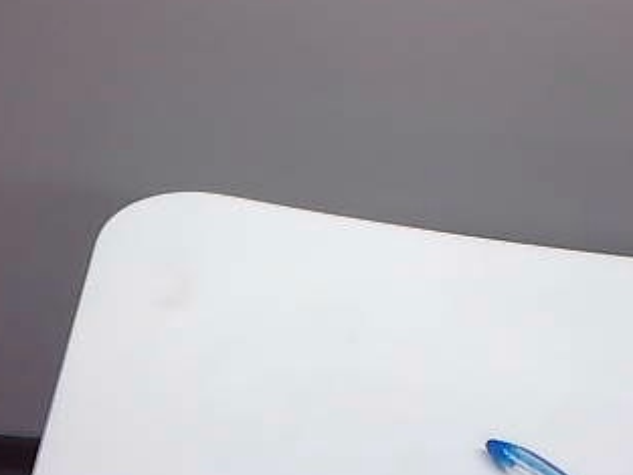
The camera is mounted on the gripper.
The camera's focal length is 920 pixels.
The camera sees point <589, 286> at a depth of 46.8cm.
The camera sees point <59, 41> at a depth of 72.0cm.
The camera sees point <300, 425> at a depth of 37.8cm.
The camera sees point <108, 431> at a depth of 36.7cm.
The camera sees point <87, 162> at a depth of 79.5cm.
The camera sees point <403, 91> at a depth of 72.7cm.
